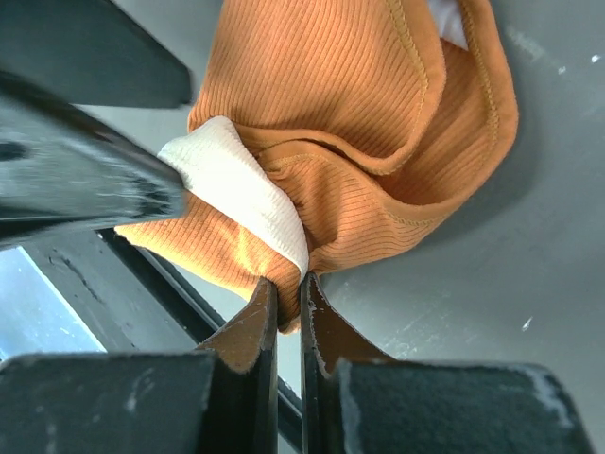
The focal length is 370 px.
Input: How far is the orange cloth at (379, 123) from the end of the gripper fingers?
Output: About 7.0 centimeters straight-line.
